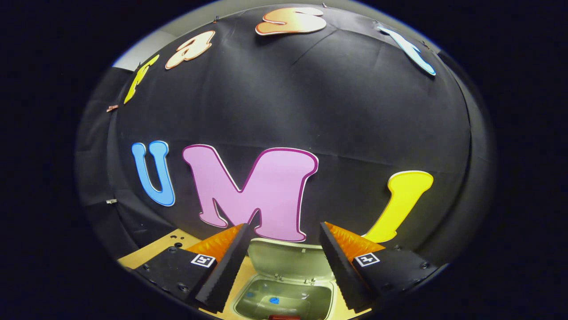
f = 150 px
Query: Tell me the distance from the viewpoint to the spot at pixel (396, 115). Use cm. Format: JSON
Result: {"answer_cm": 20.7}
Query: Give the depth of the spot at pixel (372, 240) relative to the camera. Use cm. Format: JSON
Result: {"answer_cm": 31.2}
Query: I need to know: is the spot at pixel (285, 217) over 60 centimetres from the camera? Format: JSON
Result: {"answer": false}
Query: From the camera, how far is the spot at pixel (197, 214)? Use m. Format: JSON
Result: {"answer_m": 0.390}
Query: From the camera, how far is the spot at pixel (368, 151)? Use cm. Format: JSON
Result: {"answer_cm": 24.2}
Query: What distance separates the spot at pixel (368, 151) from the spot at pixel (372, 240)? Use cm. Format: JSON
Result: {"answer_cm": 31.1}
